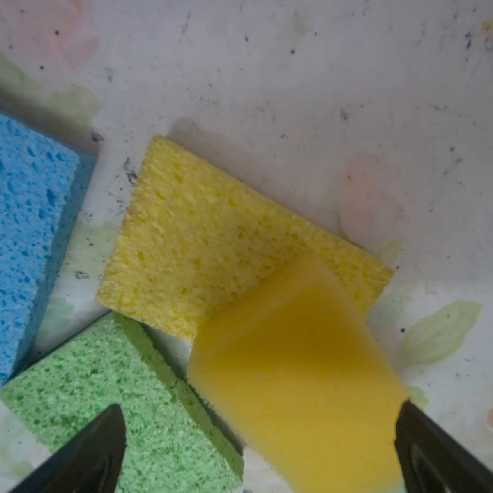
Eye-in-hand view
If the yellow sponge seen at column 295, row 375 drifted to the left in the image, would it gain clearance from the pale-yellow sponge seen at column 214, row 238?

No

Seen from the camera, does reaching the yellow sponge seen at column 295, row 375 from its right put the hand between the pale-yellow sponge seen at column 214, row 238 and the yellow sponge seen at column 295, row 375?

No

